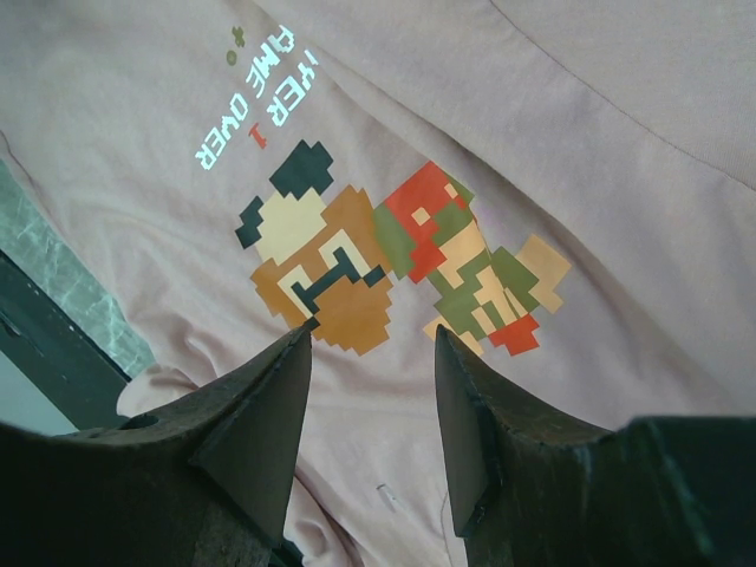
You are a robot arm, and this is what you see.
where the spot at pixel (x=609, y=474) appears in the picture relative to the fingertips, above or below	below
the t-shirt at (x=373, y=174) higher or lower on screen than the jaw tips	higher
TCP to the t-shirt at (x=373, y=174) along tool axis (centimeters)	11.0
